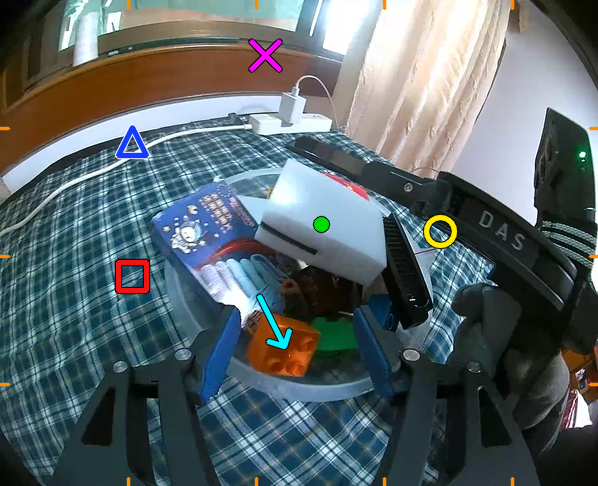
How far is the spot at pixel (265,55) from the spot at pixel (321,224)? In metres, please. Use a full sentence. The estimated distance from the spot at pixel (321,224) to the spot at pixel (265,55) is 0.452 m.
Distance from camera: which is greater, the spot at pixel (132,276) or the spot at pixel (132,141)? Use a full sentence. Of the spot at pixel (132,276) and the spot at pixel (132,141), the one sitting further away is the spot at pixel (132,141).
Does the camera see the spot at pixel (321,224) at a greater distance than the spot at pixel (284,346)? yes
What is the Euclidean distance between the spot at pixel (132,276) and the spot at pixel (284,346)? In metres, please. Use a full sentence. A straight line from the spot at pixel (132,276) to the spot at pixel (284,346) would be 0.144 m long.
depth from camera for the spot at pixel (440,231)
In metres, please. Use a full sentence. From the lens, the spot at pixel (440,231) is about 0.299 m away.
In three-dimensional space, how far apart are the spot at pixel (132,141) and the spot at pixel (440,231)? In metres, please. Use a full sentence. The straight-line distance between the spot at pixel (132,141) and the spot at pixel (440,231) is 0.532 m.
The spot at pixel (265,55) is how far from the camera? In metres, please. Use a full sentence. By my estimate, the spot at pixel (265,55) is 0.347 m from the camera.
